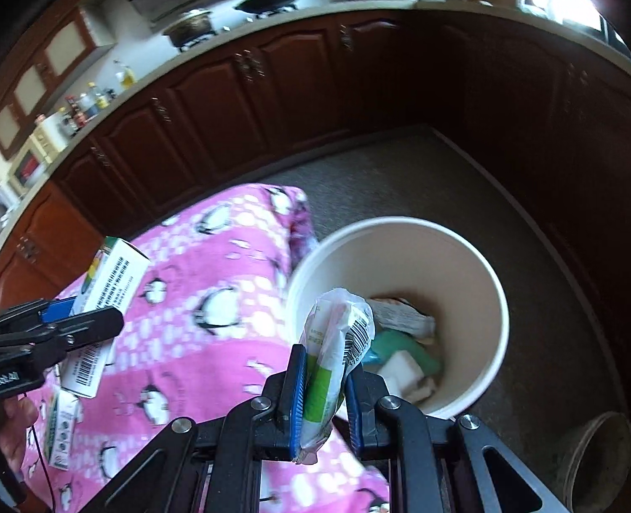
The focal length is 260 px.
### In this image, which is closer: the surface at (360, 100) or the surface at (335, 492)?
the surface at (335, 492)

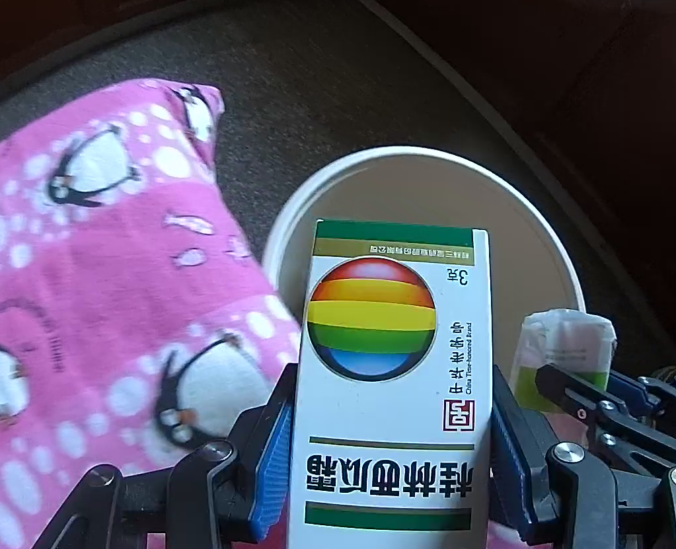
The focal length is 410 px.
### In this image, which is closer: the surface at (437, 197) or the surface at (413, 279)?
the surface at (413, 279)

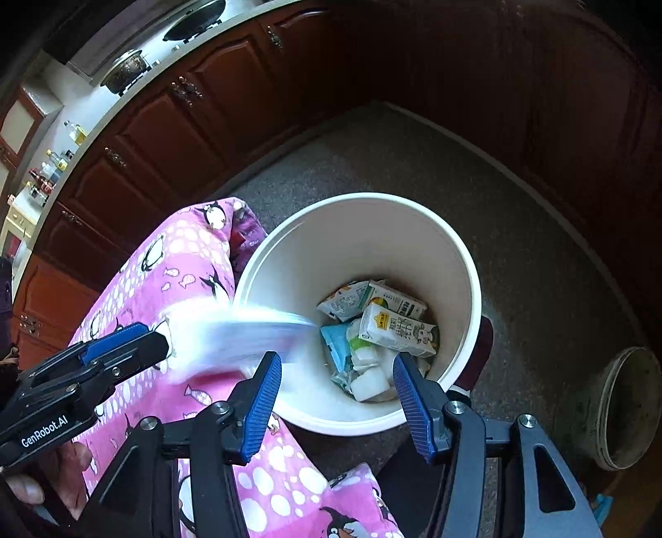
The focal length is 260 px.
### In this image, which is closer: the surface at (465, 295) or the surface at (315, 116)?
the surface at (465, 295)

